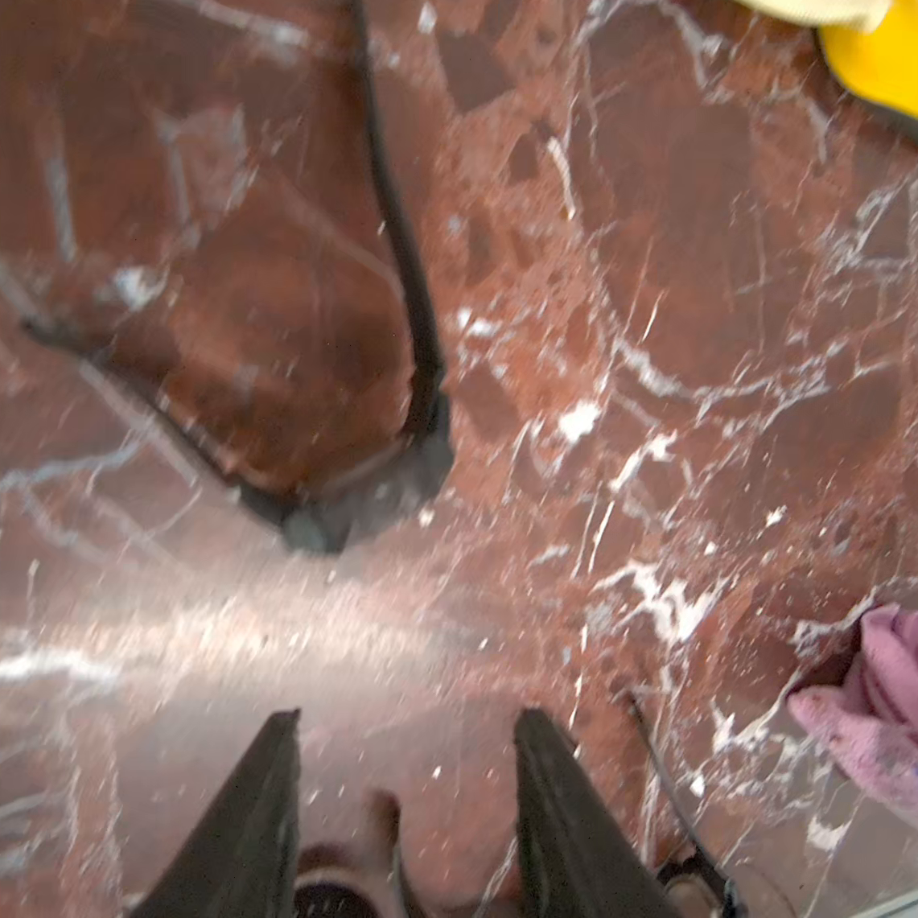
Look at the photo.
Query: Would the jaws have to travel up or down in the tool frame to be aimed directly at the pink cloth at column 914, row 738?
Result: down
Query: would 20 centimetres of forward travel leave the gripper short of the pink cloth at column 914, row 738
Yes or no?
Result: no
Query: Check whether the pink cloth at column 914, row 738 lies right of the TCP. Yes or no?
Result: yes
